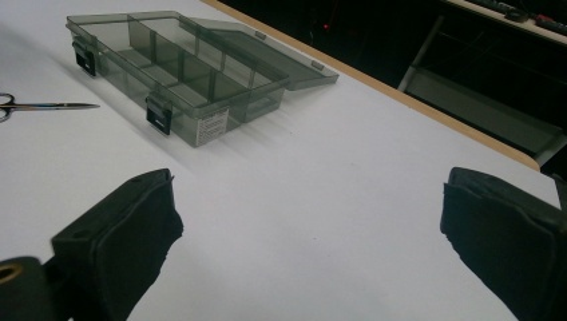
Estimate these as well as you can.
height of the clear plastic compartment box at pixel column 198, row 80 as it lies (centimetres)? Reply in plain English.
Its top is 4.1 cm up.
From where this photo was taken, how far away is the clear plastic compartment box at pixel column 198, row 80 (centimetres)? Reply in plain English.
30.8 cm, roughly.
